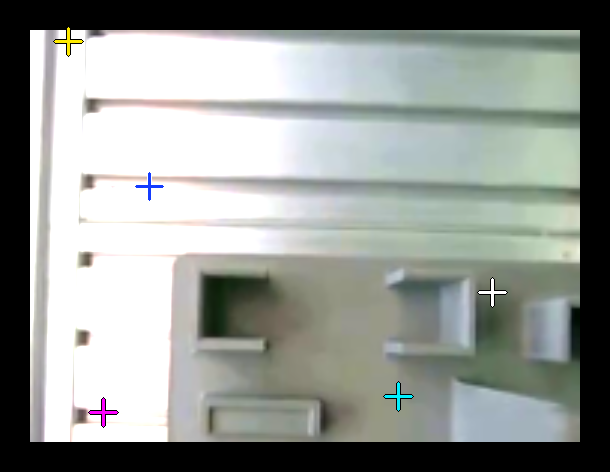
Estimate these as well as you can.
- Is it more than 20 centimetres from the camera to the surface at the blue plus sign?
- Yes.
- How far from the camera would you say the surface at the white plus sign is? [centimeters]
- Roughly 35.9 centimetres.
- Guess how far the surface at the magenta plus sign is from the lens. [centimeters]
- Roughly 34.5 centimetres.
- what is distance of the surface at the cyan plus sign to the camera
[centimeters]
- Roughly 34.7 centimetres.
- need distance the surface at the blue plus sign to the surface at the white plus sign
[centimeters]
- Roughly 18.2 centimetres.
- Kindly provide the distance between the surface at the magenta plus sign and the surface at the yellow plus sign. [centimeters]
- Roughly 19.2 centimetres.
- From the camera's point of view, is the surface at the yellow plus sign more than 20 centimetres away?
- Yes.
